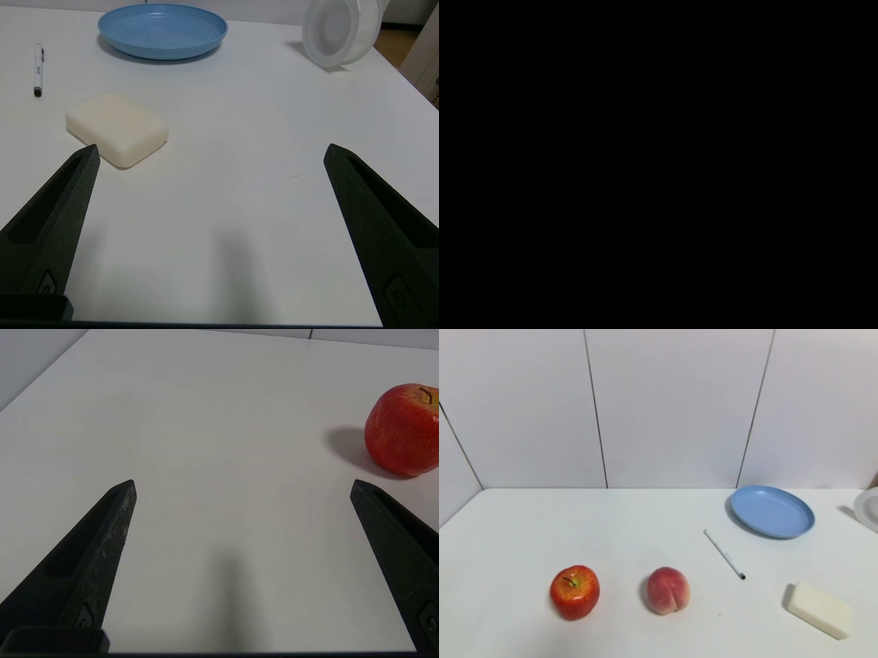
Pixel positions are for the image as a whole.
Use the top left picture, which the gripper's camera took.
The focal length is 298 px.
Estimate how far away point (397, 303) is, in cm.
7.4
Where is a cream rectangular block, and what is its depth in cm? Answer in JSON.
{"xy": [117, 129], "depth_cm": 26.2}
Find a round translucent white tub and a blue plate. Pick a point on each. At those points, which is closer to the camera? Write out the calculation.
Round translucent white tub: pixel (340, 29), depth ≈ 41.0 cm
Blue plate: pixel (163, 30), depth ≈ 50.3 cm
Compare the depths: 41.0 < 50.3
Closer: round translucent white tub
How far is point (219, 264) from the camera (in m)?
0.203
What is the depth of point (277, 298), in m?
0.188
